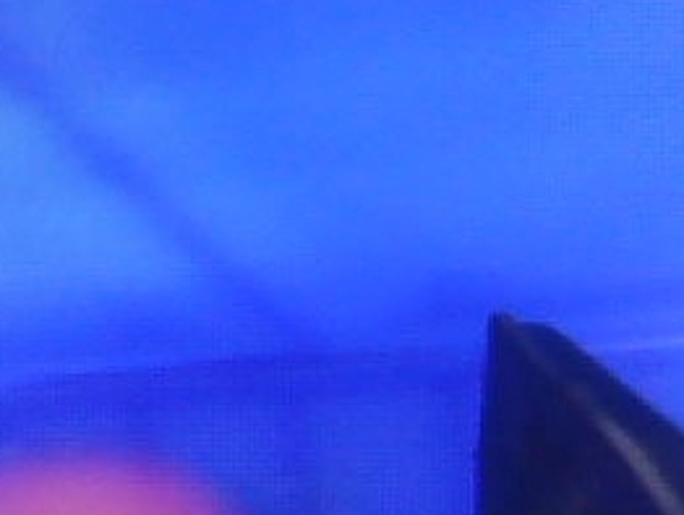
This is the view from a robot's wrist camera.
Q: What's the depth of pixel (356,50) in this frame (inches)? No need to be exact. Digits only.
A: 3
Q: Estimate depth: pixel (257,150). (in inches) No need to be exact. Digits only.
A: 4
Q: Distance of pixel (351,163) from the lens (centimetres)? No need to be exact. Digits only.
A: 10
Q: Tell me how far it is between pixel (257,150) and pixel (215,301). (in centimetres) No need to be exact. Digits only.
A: 4
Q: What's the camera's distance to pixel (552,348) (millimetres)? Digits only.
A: 112
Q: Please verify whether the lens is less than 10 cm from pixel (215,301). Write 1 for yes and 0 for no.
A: 0
